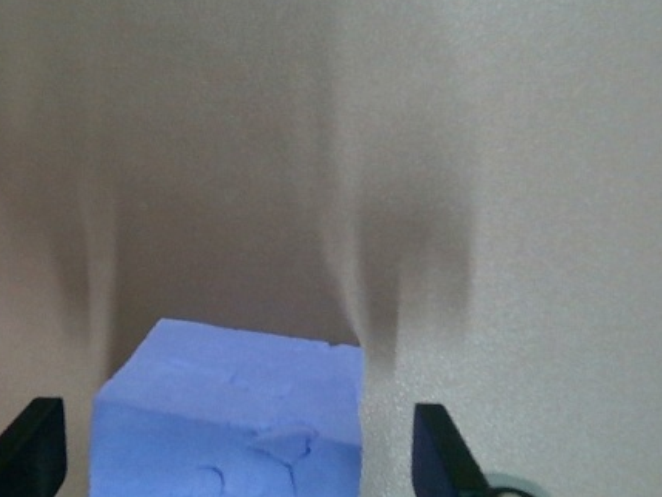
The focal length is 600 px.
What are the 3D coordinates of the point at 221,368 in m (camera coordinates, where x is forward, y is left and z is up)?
(0.150, 0.028, -0.030)

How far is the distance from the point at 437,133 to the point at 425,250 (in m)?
0.034

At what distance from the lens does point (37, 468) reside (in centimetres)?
13.2

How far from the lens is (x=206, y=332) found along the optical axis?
17.5cm

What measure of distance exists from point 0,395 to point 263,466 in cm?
11.1

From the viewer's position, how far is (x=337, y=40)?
0.548ft

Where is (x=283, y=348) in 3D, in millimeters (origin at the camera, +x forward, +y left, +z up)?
(172, 14, -28)

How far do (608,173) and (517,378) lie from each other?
2.56 inches

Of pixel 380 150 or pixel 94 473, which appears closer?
pixel 94 473

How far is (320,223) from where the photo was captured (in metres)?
0.177

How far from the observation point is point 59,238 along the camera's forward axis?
176 millimetres

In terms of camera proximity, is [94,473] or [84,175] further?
[84,175]

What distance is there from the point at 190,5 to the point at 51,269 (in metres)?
0.090

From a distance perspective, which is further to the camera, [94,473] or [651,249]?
[651,249]

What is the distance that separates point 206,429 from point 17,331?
96mm

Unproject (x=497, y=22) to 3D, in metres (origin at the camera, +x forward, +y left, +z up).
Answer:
(0.167, -0.046, 0.063)

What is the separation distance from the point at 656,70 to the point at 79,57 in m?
0.164

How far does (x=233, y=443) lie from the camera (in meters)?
0.121

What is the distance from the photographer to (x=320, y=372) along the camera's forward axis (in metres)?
0.158

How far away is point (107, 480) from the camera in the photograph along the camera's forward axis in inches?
4.74

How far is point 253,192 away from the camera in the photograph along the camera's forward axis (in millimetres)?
175
